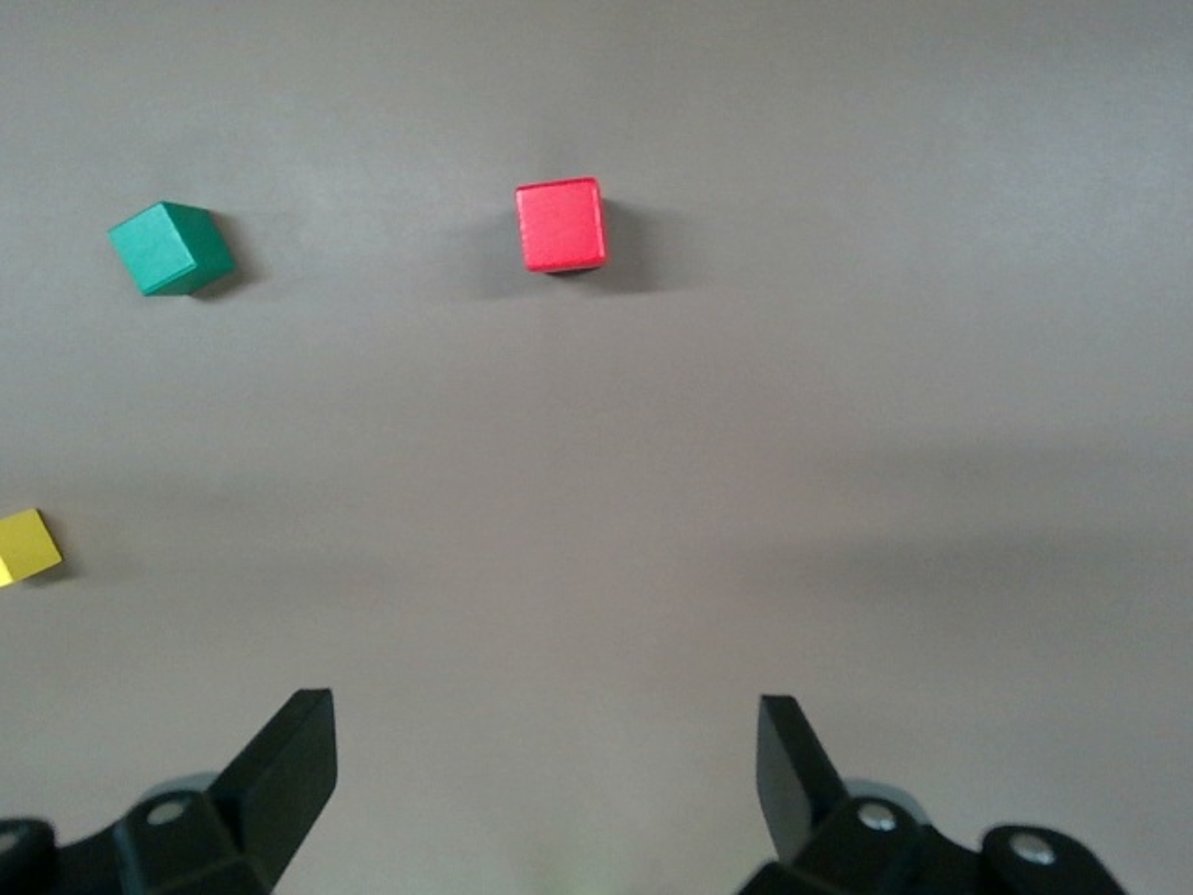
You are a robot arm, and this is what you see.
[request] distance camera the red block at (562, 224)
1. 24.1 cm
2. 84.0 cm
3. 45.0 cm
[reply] 3.
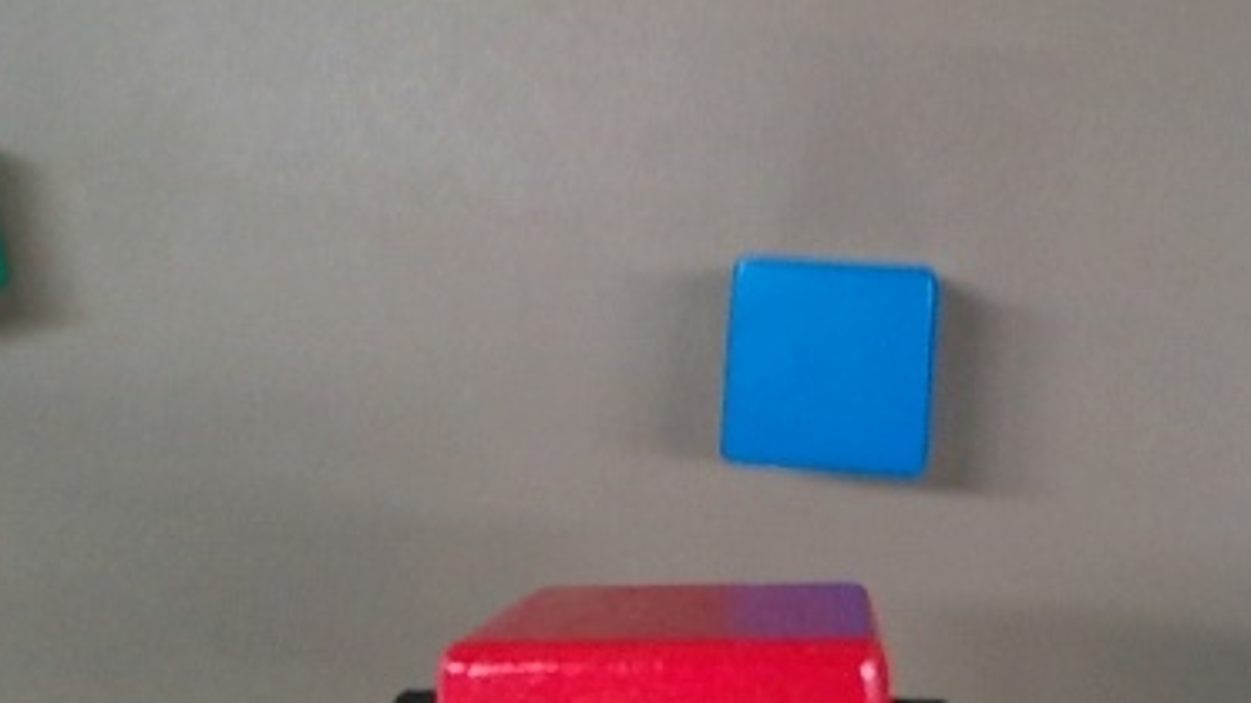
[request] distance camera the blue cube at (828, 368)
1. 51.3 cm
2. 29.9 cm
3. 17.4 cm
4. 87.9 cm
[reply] 2.
